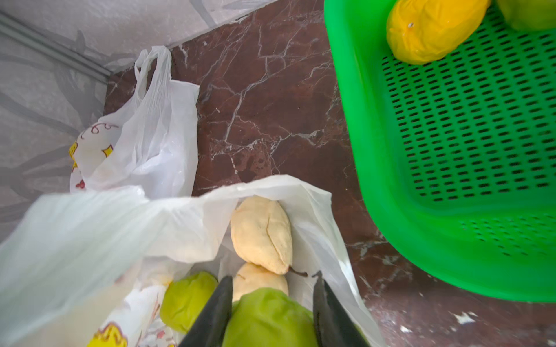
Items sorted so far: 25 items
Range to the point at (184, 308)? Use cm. 23.0 centimetres
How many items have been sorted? So far, 25 items have been sorted.
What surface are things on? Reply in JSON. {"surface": "dark reddish-brown marble-look surface with pale veins"}
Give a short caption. Gripper reaching into a white produce bag
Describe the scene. Dark gripper fingers reach into an open white plastic bag holding a green item and some pale, lumpy, potato-like items. To the right is a bright green slotted basket with a yellow item and a green item inside. Another white plastic bag sits at the upper left, by a wall with a grey leafy pattern.
